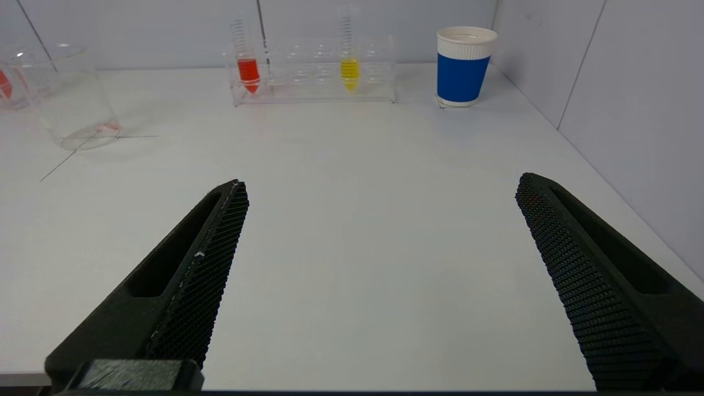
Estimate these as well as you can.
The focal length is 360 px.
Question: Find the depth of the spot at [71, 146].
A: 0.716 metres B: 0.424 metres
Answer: B

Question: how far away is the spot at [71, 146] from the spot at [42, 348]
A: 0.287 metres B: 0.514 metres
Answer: A

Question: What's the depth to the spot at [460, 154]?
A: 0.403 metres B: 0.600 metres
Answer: A

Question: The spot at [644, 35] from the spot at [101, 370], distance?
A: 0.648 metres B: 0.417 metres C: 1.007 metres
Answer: B

